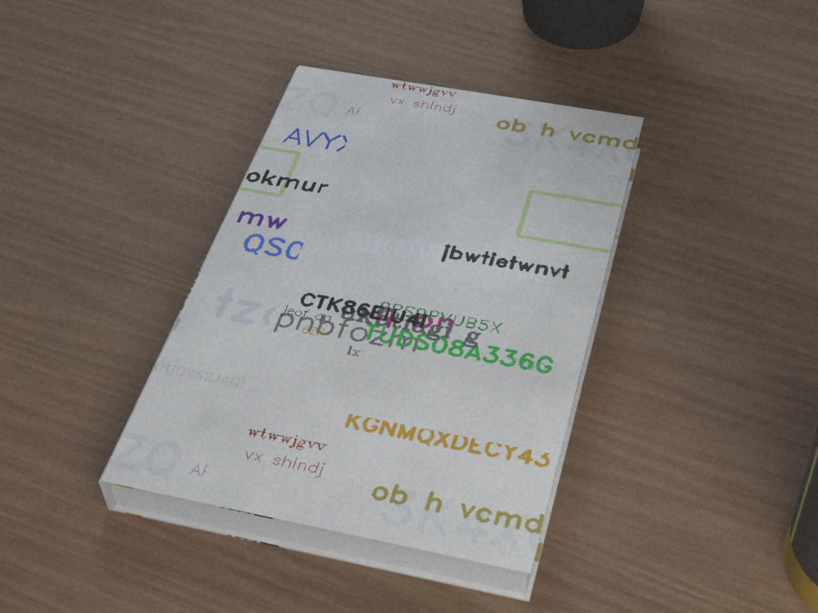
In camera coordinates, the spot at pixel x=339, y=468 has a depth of 50.9 cm.
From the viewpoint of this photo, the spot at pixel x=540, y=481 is 50.2 cm away.
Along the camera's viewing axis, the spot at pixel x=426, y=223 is 58.1 cm out.
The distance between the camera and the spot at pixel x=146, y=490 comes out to 50.6 cm.
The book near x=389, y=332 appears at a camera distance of 54.6 cm.
